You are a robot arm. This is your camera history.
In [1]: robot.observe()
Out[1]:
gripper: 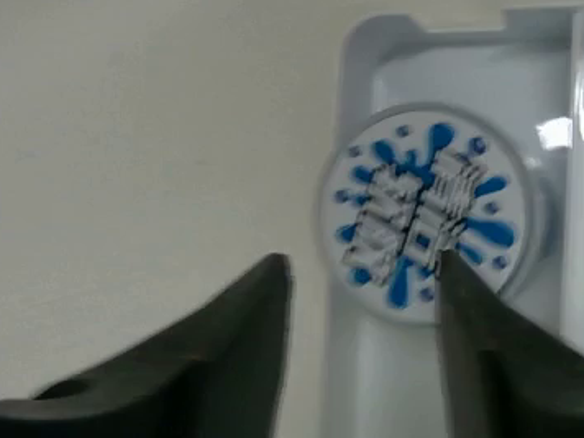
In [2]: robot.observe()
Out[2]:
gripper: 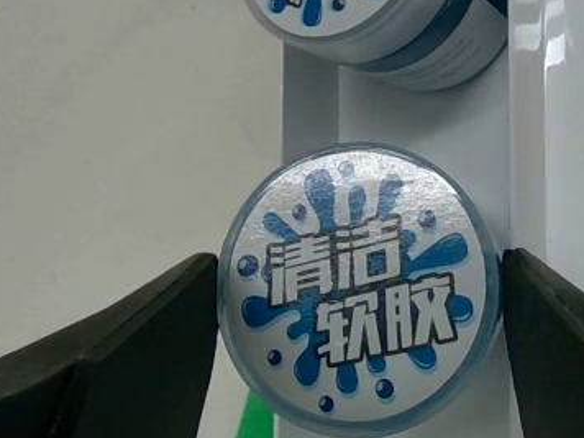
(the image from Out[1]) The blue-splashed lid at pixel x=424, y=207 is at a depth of 178 mm.
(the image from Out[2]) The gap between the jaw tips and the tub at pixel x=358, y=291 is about 19 mm.
